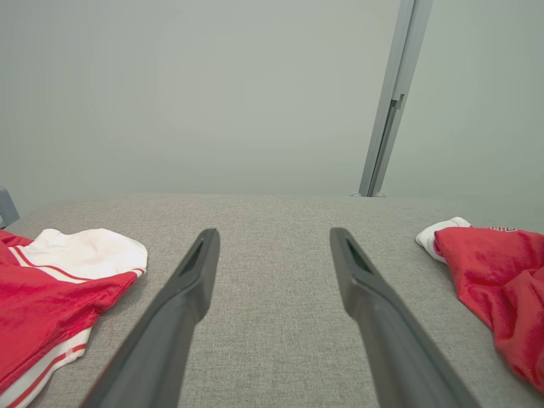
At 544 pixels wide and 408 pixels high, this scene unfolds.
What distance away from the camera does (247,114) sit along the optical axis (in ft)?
2.181

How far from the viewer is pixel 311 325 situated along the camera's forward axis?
0.218m

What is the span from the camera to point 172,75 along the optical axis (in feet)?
2.036

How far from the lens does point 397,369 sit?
56 millimetres

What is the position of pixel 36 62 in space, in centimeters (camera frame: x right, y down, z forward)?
(-49.8, -30.1, 59.3)

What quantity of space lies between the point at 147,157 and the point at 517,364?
0.748 m

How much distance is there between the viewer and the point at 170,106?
649mm

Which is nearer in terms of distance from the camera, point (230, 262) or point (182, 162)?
point (230, 262)

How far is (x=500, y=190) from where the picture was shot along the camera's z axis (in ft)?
2.570

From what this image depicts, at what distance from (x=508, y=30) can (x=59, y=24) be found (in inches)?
37.74

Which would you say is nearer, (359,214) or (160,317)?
(160,317)

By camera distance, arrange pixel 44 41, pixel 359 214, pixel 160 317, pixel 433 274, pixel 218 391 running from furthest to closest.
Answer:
1. pixel 44 41
2. pixel 359 214
3. pixel 433 274
4. pixel 218 391
5. pixel 160 317

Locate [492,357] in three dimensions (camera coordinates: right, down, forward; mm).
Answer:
(169, 118, 196)

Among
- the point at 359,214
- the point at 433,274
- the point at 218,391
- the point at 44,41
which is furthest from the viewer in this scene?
the point at 44,41

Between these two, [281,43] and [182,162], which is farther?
[182,162]

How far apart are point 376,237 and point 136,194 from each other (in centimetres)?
36.1

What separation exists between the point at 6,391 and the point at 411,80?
0.799 meters

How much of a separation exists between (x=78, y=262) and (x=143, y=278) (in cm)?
6.9

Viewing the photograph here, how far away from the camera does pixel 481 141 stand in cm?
71.4

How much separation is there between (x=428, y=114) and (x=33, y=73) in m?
0.908

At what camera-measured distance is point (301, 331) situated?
0.214m

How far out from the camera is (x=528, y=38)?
59.9 centimetres

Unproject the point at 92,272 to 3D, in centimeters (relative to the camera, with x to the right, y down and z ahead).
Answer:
(-17.0, 6.5, 26.2)
